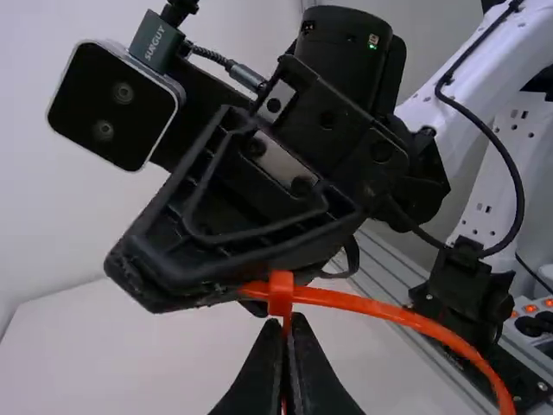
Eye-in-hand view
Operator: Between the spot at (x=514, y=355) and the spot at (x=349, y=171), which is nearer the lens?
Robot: spot at (x=349, y=171)
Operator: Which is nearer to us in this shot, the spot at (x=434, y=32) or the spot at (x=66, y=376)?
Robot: spot at (x=66, y=376)
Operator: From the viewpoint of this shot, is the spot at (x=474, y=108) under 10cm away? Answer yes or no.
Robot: no
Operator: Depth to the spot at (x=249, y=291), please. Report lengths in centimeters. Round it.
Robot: 9
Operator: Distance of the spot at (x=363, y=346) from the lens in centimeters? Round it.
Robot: 55
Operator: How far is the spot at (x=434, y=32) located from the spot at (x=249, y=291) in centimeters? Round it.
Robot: 103
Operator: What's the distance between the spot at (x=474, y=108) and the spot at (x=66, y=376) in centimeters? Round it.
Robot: 70
